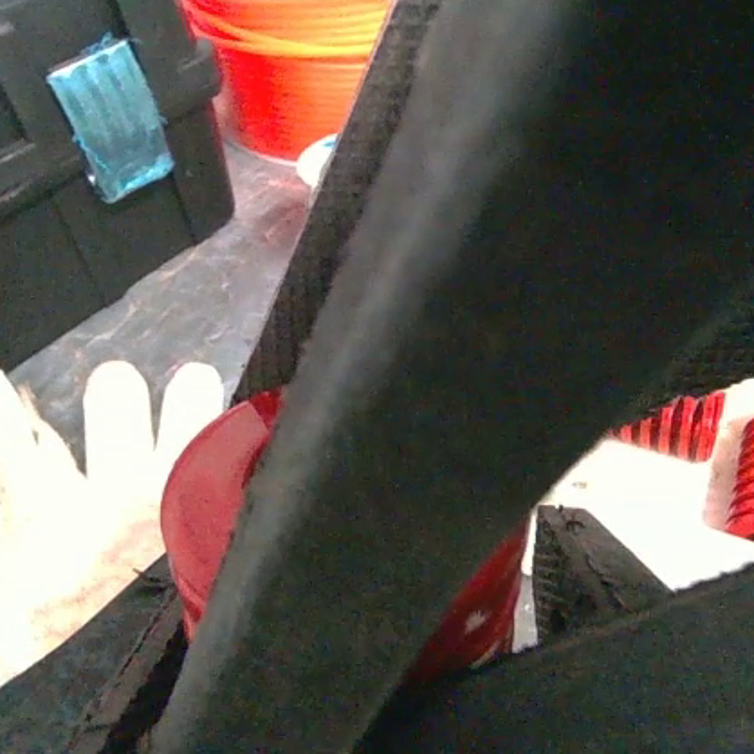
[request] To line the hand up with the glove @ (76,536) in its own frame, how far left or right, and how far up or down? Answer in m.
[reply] left: 0.138 m, down: 0.132 m
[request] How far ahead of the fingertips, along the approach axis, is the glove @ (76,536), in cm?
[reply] 15.2 cm
